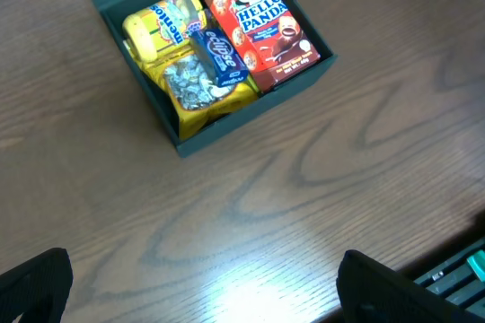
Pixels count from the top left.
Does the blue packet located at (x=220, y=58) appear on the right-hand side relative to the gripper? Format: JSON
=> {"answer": true}
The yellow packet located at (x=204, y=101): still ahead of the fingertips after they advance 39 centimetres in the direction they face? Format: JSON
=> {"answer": false}
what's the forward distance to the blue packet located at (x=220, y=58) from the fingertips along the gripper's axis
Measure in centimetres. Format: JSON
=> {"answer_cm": 27.9}
